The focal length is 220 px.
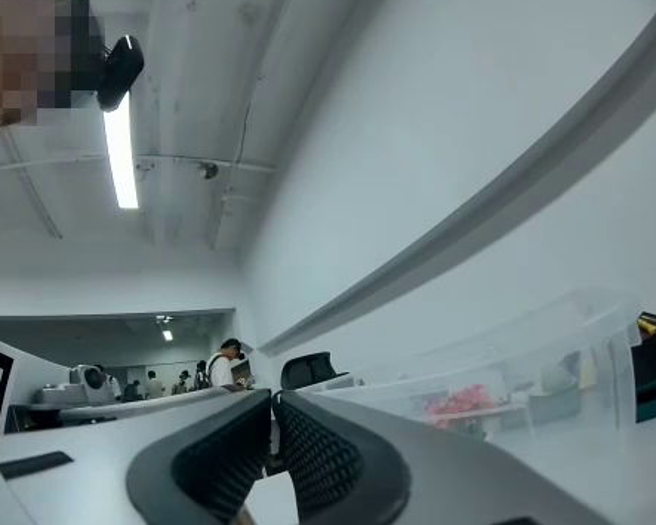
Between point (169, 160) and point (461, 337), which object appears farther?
point (169, 160)

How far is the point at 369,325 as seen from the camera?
1.471 m

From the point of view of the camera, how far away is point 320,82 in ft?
5.306

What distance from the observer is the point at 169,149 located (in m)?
1.780

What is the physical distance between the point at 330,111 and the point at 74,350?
5500 mm

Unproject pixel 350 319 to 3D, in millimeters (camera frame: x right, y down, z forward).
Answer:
(169, 413, 1624)

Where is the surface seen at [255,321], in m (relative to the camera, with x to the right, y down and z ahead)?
(-0.974, 0.800, 2.860)

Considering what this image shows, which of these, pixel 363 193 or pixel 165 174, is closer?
pixel 363 193

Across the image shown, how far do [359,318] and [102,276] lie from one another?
333.1cm

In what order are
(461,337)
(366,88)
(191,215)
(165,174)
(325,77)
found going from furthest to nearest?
(191,215) → (165,174) → (325,77) → (366,88) → (461,337)

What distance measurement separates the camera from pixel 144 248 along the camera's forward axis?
2.613 meters

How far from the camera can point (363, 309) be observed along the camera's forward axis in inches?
60.06

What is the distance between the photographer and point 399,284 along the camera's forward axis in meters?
1.305

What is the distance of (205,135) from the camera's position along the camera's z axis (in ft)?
6.319

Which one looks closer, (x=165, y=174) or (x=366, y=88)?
(x=366, y=88)

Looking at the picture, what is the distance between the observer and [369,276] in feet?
4.336

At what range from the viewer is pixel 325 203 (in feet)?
5.333

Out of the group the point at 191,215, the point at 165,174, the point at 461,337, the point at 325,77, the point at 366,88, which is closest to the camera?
the point at 461,337

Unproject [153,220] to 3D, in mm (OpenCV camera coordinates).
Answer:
(-2261, -618, 2370)

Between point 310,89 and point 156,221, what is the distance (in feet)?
7.998

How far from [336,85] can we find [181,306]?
3083mm

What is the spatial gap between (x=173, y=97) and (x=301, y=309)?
222.6cm

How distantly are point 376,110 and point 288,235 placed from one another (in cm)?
126.9
